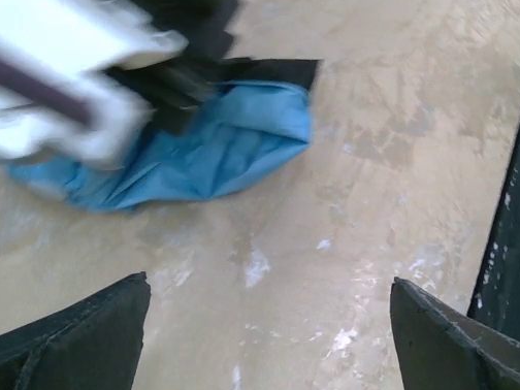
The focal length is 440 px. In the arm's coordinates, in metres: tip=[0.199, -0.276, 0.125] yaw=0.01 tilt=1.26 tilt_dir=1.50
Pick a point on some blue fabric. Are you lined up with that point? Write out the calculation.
Blue fabric: pixel (249, 133)
Spot straight below the gripper: (226, 337)
Gap right in the picture ≈ 0.001 m
Gap up in the picture ≈ 0.112 m
Picture right, in the arm's axes = (cos(yaw), sin(yaw)) = (cos(0.01), sin(0.01)) = (1.000, 0.010)
Picture up, in the arm's axes = (-sin(yaw), cos(yaw)) = (-0.010, 1.000)
Move = gap right × picture right + gap up × picture up = 0.001 × (1.000, 0.010) + 0.112 × (-0.010, 1.000) = (0.000, 0.112) m
Goal = tip + move = (0.199, -0.276) + (0.000, 0.112) = (0.199, -0.164) m
Length of the move = √(0.000² + 0.112²) = 0.112 m
Lined up (within 0.02 m)? 0.112 ≥ 0.02, so no
